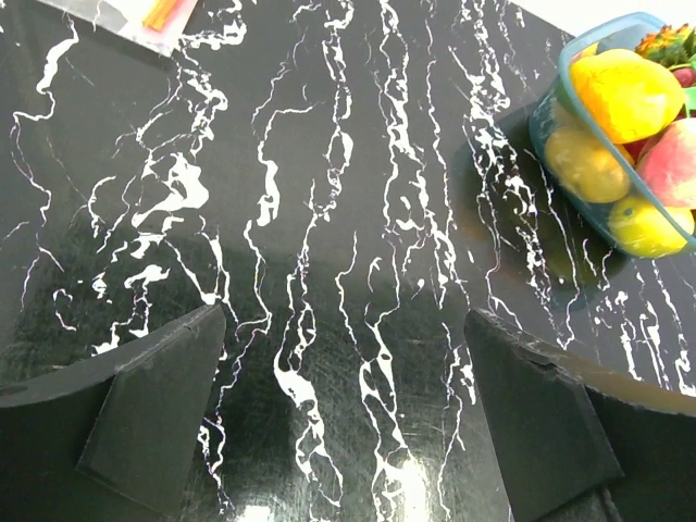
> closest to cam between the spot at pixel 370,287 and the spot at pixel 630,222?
spot at pixel 370,287
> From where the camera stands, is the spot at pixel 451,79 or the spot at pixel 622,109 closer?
spot at pixel 622,109
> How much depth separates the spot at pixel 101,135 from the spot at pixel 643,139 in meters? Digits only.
0.105
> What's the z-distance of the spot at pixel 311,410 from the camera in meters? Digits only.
0.244
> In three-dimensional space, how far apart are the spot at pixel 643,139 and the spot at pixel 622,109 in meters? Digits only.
0.036
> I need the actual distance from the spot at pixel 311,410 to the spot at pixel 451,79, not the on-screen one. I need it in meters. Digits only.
0.356
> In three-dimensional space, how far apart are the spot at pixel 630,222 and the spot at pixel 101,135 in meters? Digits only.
0.435
